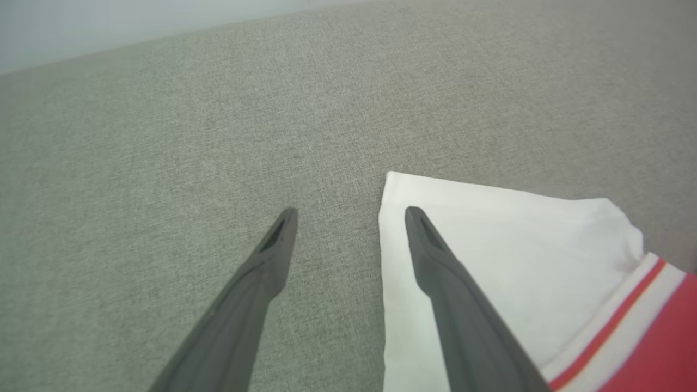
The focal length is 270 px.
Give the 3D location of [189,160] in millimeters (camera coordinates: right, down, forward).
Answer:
(-95, -28, 155)

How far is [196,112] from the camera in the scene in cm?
16.9

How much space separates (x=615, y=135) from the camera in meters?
0.178

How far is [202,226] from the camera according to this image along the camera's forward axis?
14.0cm

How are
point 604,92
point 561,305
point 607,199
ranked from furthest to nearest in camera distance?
point 604,92, point 607,199, point 561,305

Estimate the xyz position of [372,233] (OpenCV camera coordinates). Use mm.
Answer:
(12, 14, 142)

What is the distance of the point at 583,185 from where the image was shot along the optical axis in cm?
16.0

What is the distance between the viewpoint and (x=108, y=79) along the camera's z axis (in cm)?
18.4

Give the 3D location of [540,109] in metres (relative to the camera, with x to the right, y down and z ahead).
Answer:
(0.136, -0.070, 0.183)

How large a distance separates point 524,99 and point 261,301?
8.41 inches

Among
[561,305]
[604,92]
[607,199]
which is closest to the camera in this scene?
[561,305]

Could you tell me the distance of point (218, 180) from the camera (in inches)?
5.91

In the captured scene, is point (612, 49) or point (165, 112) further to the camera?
point (612, 49)

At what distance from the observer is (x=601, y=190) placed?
160 millimetres

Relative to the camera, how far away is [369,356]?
122mm

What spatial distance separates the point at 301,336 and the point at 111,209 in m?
0.126

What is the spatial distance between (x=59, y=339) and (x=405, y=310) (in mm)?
168

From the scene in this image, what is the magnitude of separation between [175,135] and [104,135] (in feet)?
0.156

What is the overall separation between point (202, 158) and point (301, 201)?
0.220 feet

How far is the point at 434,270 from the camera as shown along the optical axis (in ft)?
0.260

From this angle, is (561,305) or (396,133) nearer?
(561,305)

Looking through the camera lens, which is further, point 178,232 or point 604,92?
point 604,92

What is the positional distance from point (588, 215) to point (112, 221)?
10.47 inches
